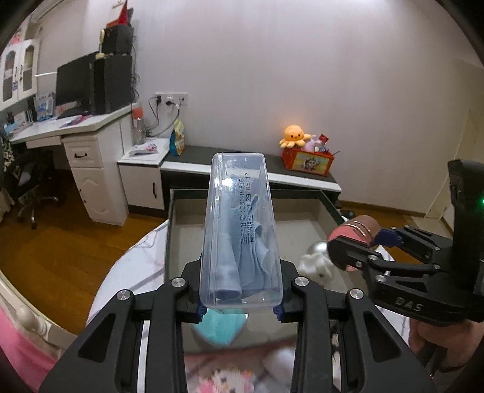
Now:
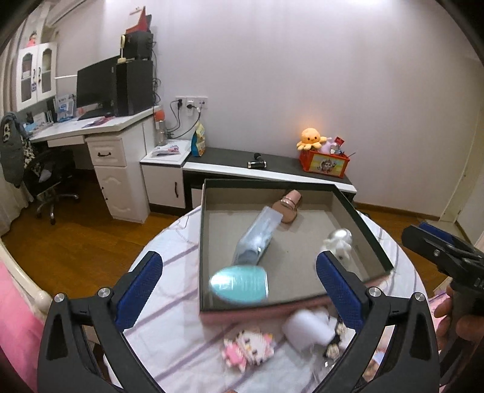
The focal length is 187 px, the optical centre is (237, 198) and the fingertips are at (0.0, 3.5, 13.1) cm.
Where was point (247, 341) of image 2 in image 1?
[223, 380]
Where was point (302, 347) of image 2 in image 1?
[285, 382]
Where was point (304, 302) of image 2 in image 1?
[285, 341]
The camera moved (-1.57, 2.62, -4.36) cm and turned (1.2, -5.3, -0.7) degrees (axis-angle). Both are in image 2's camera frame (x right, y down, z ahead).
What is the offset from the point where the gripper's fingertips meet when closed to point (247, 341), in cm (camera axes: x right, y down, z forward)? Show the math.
Same point in image 1: (223, 380)
Lens distortion: too large to triangulate
Depth ≈ 15.5 cm
Right of the camera ≈ 1.0 cm
Down from the camera ≈ 15.1 cm
Offset = (right, down, depth) − fingertips = (1.0, 15.1, 15.5) − (0.0, 3.5, 13.1) = (1.0, 11.6, 2.4) cm
Between the fingers? no
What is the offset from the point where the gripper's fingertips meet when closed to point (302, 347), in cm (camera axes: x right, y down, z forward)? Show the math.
Same point in image 1: (285, 382)
Lens distortion: too large to triangulate
Depth ≈ 15.2 cm
Right of the camera ≈ 7.4 cm
Down from the camera ≈ 17.0 cm
Offset = (right, down, depth) − fingertips = (7.4, 17.0, 15.2) − (0.0, 3.5, 13.1) = (7.4, 13.5, 2.1) cm
Between the fingers? no
